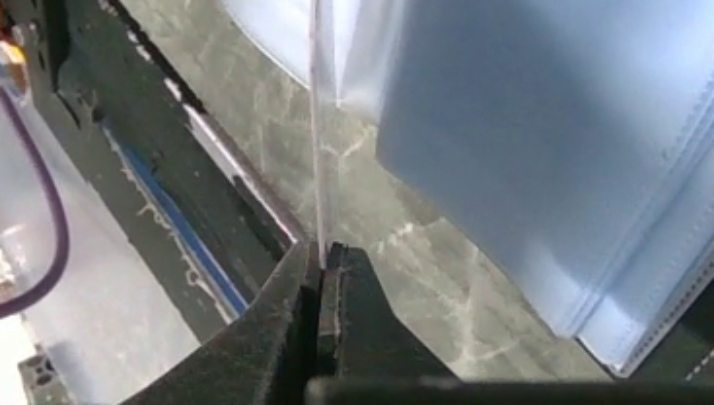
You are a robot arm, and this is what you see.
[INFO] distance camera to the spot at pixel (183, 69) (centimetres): 28
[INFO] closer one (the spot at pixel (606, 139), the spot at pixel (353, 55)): spot at pixel (606, 139)
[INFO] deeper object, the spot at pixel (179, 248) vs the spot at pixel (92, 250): spot at pixel (92, 250)
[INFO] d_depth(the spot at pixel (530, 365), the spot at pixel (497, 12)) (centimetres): 5
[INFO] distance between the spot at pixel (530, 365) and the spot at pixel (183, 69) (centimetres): 15
